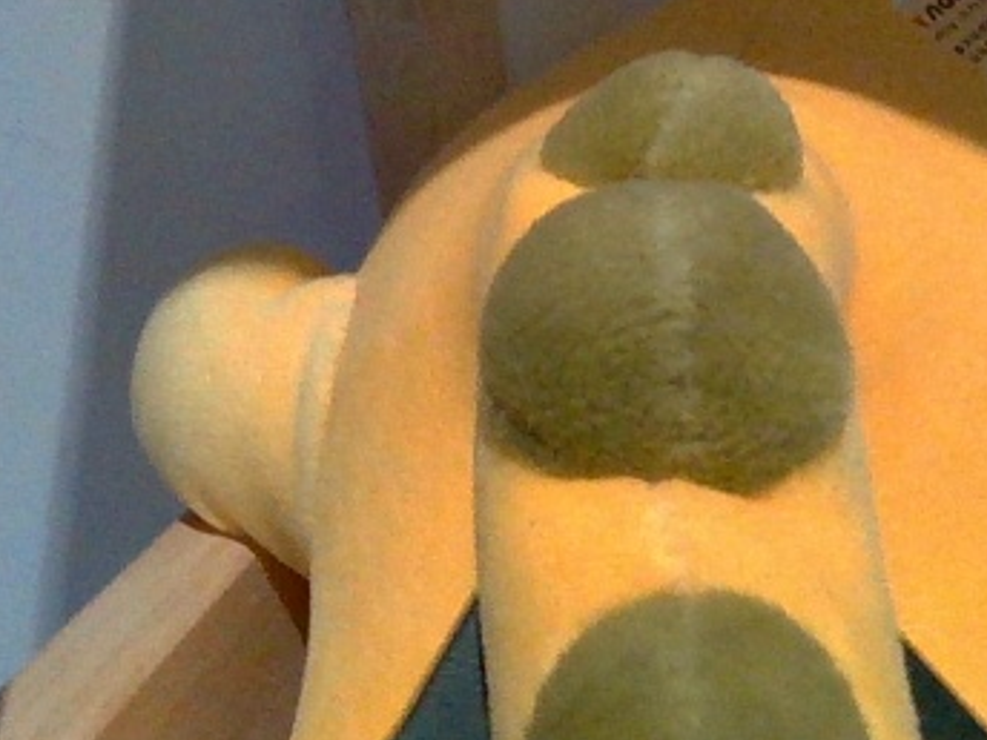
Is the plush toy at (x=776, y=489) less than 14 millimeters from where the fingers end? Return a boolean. False
